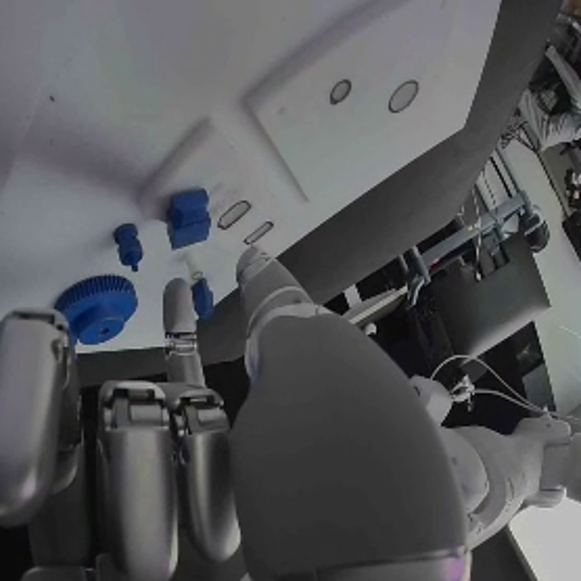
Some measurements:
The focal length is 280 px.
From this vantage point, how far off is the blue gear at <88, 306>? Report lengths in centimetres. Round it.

15 centimetres

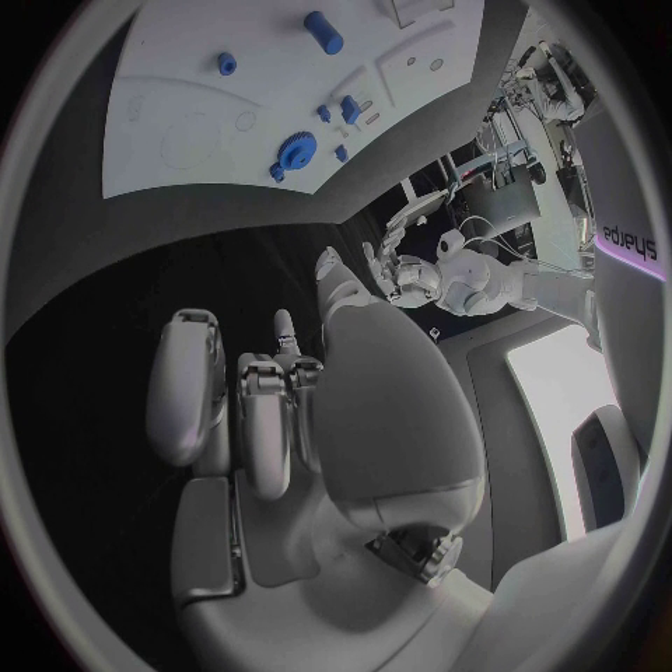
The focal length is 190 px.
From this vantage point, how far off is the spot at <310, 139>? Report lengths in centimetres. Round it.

21 centimetres

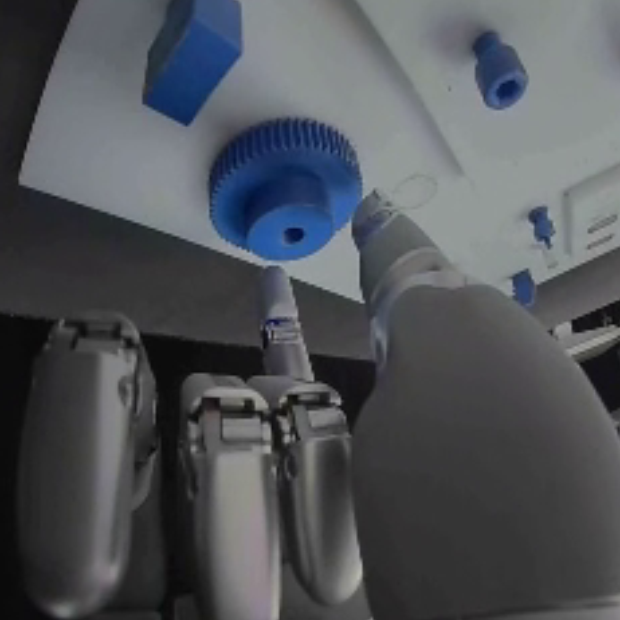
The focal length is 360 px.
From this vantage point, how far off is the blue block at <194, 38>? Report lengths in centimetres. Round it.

6 centimetres

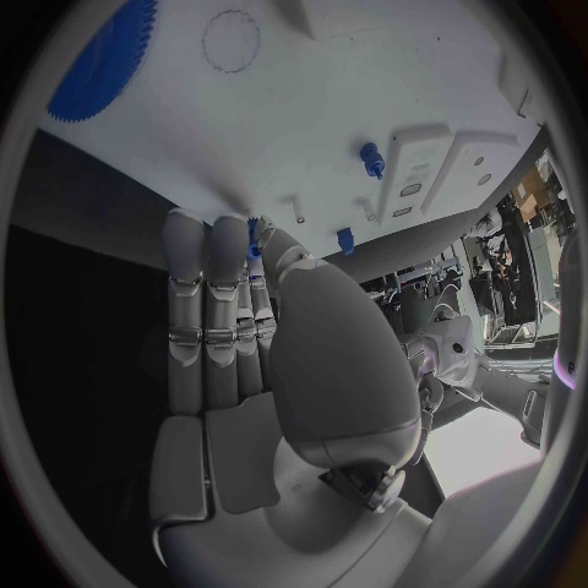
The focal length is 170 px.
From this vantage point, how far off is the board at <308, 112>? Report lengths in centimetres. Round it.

7 centimetres

